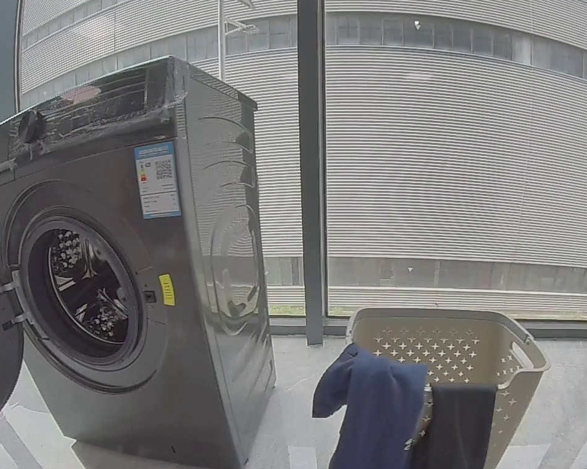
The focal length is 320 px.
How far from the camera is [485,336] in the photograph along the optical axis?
0.647 meters

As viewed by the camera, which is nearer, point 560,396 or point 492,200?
point 560,396

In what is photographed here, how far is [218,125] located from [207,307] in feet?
1.109

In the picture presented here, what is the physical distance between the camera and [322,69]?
1126 millimetres

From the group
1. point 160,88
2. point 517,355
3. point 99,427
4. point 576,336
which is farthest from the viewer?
point 576,336

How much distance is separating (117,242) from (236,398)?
402 mm

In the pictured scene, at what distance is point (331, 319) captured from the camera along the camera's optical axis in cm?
130.2

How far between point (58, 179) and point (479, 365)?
38.89 inches

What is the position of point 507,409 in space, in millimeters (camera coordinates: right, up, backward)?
(389, -298, -436)

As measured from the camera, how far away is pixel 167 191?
0.486 m

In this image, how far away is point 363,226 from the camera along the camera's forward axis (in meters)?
1.262

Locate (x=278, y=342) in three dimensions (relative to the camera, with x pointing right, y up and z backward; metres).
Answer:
(-0.065, -0.436, -1.257)

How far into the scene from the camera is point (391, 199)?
122.2 cm

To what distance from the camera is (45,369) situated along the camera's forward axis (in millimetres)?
656

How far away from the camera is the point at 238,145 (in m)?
0.718

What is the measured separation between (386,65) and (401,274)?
32.05 inches

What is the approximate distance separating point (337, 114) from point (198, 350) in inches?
38.48

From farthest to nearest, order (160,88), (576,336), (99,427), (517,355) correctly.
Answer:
(576,336) > (99,427) > (517,355) > (160,88)

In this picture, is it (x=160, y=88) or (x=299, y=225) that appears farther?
(x=299, y=225)

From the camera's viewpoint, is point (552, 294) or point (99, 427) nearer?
point (99, 427)

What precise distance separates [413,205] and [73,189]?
1.093 m

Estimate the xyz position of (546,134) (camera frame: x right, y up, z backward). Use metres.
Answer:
(0.973, 0.462, -1.061)

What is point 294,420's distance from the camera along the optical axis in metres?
0.799
